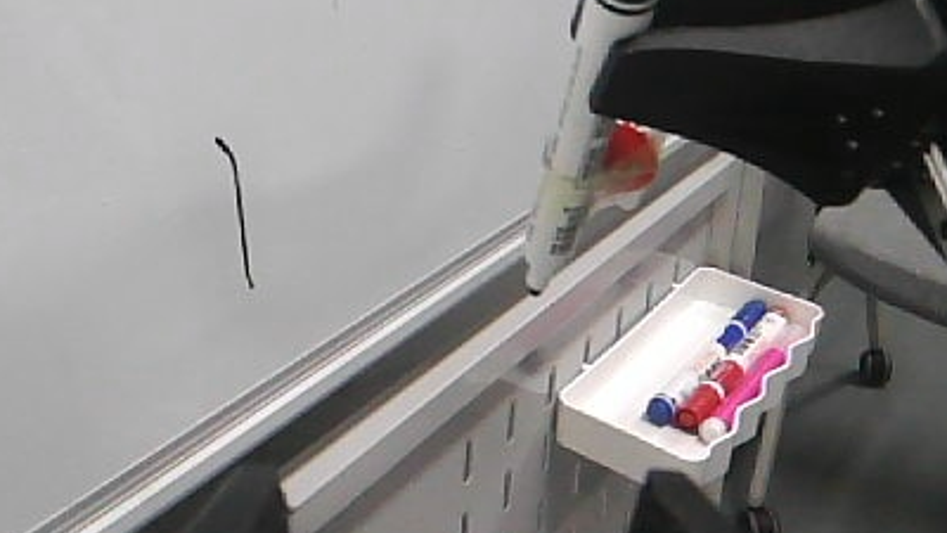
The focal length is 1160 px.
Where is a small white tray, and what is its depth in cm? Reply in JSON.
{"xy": [600, 413], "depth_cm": 62.7}
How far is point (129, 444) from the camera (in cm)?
34.7
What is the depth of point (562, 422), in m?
0.626
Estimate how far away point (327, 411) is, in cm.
43.5
